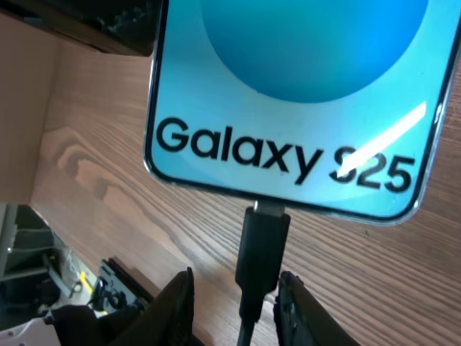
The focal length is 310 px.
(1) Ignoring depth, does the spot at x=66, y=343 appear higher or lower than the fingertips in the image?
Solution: Lower
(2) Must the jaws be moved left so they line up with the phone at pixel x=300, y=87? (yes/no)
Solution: No
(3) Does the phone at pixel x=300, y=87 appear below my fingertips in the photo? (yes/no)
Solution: No
